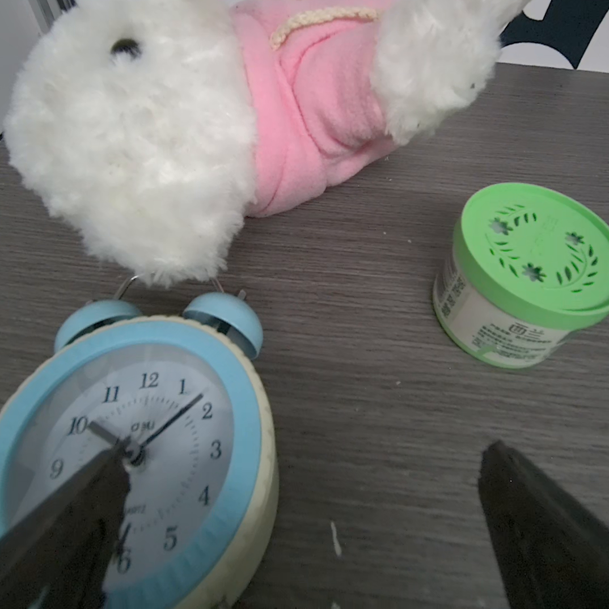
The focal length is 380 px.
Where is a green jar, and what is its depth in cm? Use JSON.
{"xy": [537, 272], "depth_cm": 15.3}
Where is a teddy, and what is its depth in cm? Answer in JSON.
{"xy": [190, 116], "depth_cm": 14.2}
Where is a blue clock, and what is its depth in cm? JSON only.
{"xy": [160, 378], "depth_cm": 12.3}
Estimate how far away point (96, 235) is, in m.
0.134
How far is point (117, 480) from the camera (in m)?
0.093
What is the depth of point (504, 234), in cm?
16.4
